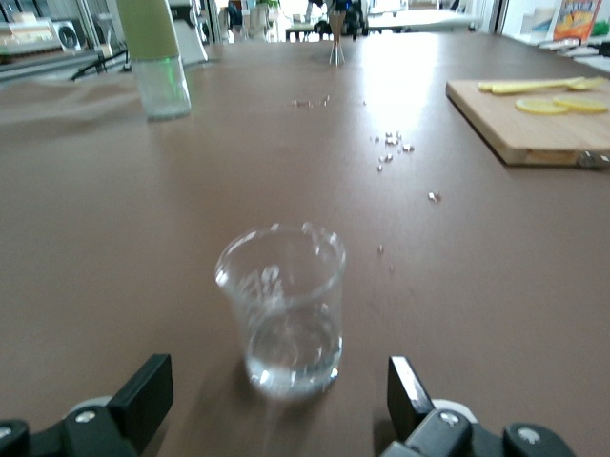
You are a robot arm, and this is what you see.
the depth at the surface at 300,386, in cm? Tell me briefly.
The surface at 300,386 sits about 15.9 centimeters away.

Determine whether the surface at 431,87 is located at a distance greater than 90 centimeters from the camera.
nope

Between the surface at 238,128 and the surface at 237,229, which is nearer the lens? Tell me briefly.
The surface at 237,229, I think.

